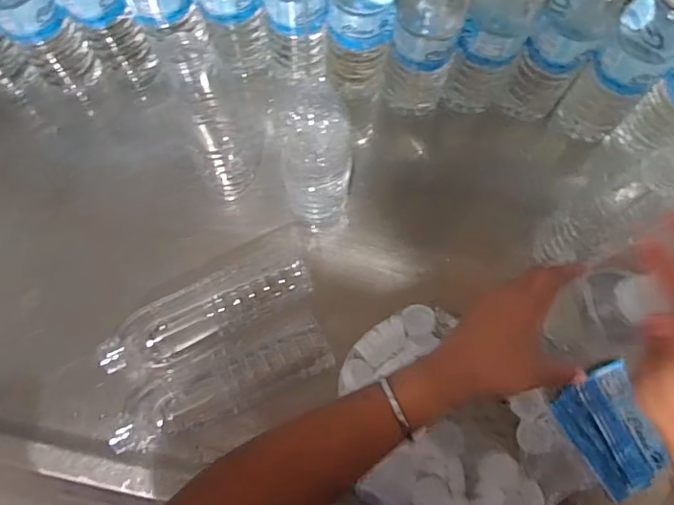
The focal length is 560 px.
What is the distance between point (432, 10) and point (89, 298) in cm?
51.4

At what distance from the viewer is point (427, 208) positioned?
0.637 metres

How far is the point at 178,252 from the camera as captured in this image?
2.465 ft

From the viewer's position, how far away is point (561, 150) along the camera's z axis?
618 millimetres

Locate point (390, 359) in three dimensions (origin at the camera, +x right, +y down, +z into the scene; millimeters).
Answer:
(49, 100, 524)

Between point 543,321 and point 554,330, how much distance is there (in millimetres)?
12

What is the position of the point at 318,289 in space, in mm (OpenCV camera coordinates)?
(-20, 39, 584)

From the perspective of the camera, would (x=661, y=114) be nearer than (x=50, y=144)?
Yes

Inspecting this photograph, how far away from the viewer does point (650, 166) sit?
1.964 feet

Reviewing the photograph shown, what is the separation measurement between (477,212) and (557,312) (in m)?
0.224

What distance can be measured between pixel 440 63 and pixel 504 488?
0.382m

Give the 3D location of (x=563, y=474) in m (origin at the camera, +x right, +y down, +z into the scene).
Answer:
(0.202, 0.199, 0.505)

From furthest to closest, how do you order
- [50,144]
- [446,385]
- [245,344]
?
[50,144]
[245,344]
[446,385]

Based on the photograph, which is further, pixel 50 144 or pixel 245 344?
pixel 50 144

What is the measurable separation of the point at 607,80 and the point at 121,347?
1.666 feet

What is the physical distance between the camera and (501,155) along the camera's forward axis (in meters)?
0.633

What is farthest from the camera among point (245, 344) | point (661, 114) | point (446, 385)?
point (661, 114)

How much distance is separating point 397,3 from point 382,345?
0.997 feet

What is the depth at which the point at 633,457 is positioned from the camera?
51.1cm

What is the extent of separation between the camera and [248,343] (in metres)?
0.492

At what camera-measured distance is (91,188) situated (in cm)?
71.8

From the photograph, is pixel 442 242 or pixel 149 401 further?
pixel 442 242

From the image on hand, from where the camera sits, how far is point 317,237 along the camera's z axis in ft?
1.931
